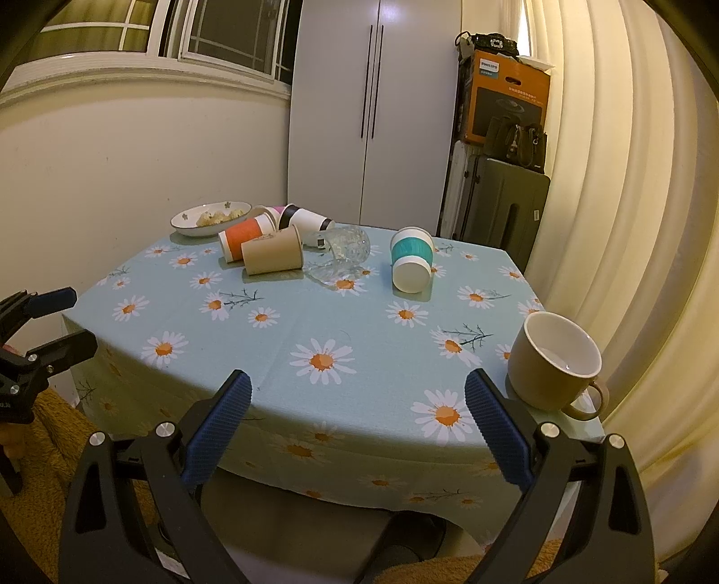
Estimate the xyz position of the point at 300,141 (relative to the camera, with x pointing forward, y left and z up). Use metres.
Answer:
(1.534, 0.358, 0.999)

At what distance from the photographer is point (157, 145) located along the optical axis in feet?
2.066

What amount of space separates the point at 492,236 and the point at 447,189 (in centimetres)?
55.0

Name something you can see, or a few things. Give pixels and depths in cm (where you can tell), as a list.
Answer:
- teal cup (410, 259): 37.2 cm
- brown paper cup (273, 256): 39.0 cm
- orange cup (245, 235): 42.0 cm
- tan mug (555, 362)
- black-and-white cup (307, 219): 48.4 cm
- clear glass (344, 249)

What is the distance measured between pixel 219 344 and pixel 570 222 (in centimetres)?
128.8

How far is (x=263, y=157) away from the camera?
1363 mm

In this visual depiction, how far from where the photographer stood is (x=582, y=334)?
8.88 inches

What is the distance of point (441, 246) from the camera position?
1.873ft

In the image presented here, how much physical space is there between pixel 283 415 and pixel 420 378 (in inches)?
5.37

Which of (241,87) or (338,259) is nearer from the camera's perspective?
(338,259)

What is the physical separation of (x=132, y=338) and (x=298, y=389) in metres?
0.231

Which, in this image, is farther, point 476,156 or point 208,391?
point 476,156

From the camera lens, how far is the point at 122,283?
356 millimetres

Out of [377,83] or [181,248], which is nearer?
[181,248]

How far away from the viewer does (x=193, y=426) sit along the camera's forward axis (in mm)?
70

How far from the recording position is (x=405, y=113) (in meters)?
1.346

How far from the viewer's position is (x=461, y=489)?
0.230 m

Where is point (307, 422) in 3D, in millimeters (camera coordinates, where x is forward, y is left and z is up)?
(216, 42, -105)
